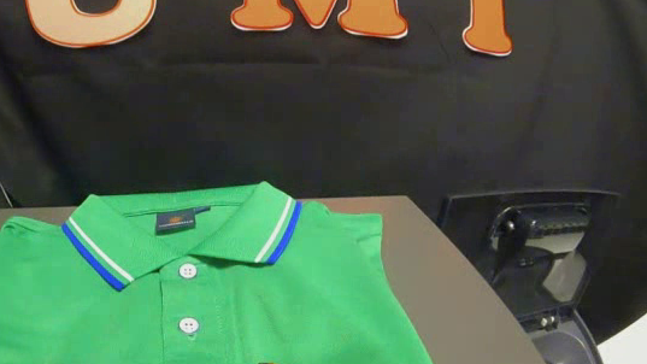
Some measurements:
The camera sees the green polo shirt at pixel [173, 341] at a depth of 15.4 centimeters.
The surface at [187, 89] is at a depth of 80.9 centimeters.
Taking depth into account, the surface at [346, 120] and the surface at [297, 147] are 13.6 centimeters apart.
The camera depth at the surface at [297, 147] is 92.2 centimeters.
The surface at [150, 26] is at a depth of 72.6 centimeters.
